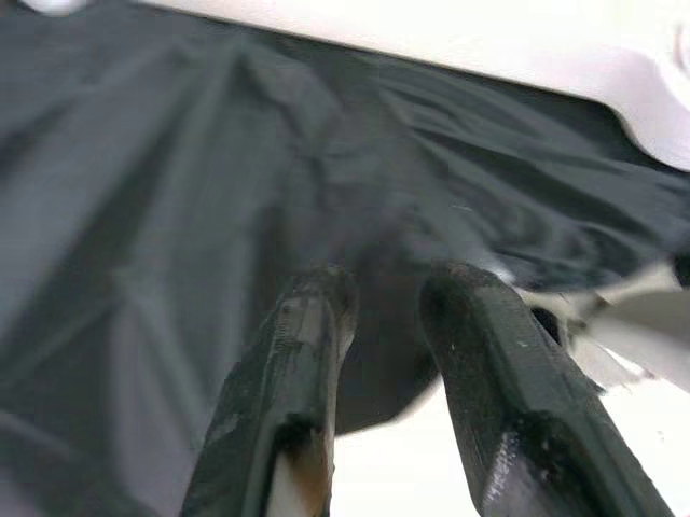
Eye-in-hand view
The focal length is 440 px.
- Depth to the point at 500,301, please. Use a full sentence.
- Measured from the camera, the point at 500,301 is 7.2 centimetres away.
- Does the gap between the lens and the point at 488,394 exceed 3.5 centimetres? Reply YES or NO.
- YES
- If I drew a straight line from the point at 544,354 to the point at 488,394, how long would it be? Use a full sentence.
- Taking depth into account, the point at 544,354 and the point at 488,394 are 1.0 centimetres apart.
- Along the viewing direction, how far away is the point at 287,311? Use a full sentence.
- From the lens, the point at 287,311 is about 7.0 centimetres away.
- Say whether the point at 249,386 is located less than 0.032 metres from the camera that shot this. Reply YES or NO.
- NO
